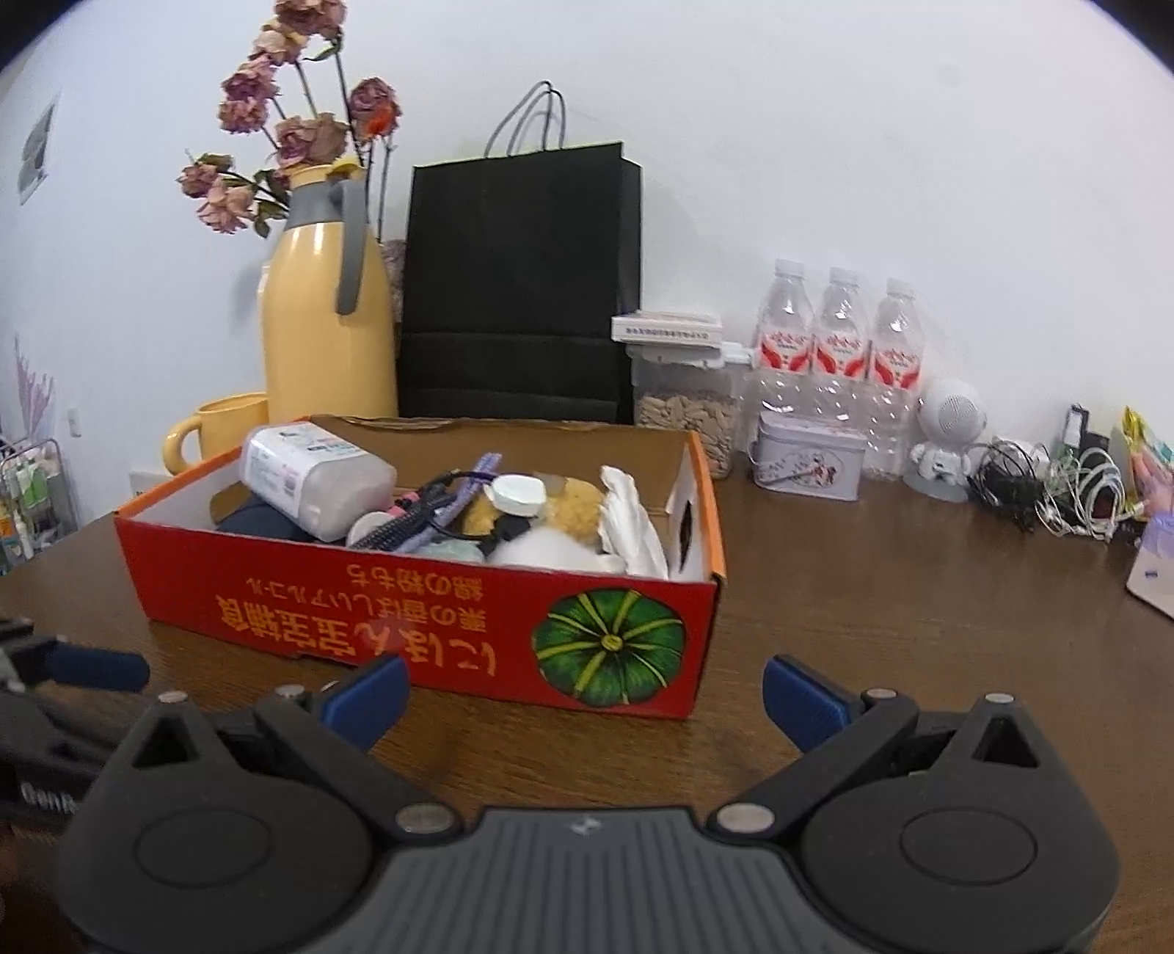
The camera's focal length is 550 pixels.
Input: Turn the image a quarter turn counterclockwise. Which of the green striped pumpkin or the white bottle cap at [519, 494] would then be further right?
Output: The green striped pumpkin
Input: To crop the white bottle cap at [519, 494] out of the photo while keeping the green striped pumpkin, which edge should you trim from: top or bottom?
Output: Top
